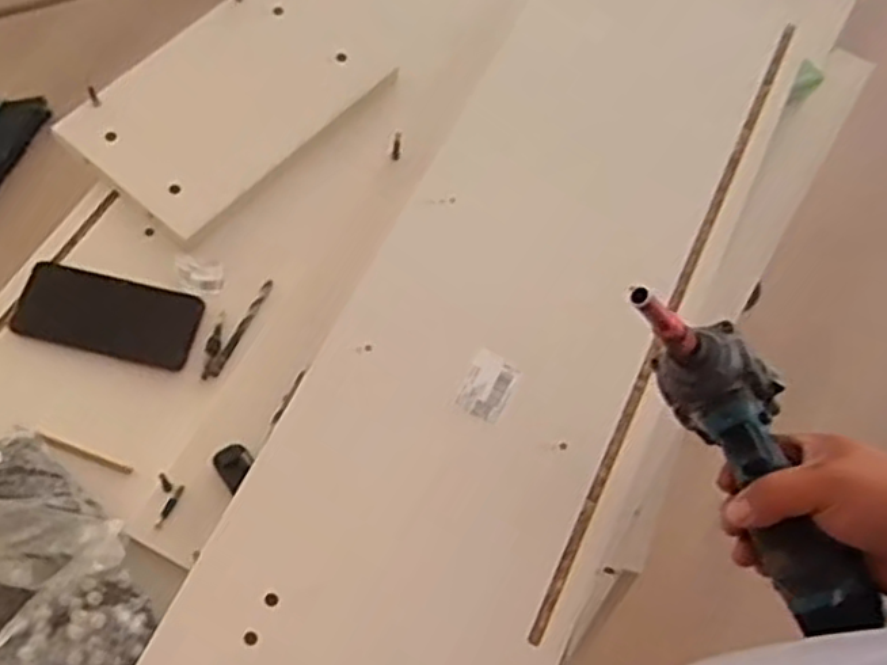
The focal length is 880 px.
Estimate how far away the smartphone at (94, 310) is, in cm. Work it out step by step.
Edges: (19, 295), (197, 336)
Real span across the line of sight ≈ 16.2 cm
Apparent span = √((197 - 19)² + (336 - 295)²) = 183 px
Distance = focal length × real span / apparent span = 880 × 16.2 / 183 = 77.9 cm
